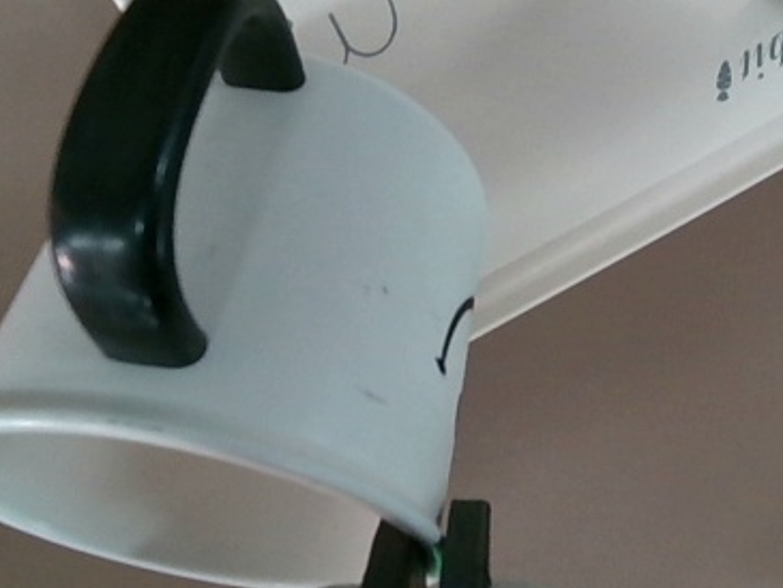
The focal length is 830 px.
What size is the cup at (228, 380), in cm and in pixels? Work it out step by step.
True span ≈ 10.4 cm
Edges: (142, 564), (370, 79)
Span in pixels = sqrt((370 - 142)^2 + (564 - 79)^2) = 536 px
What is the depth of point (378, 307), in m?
0.135
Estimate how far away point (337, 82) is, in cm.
15.0
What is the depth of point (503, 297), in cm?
35.0
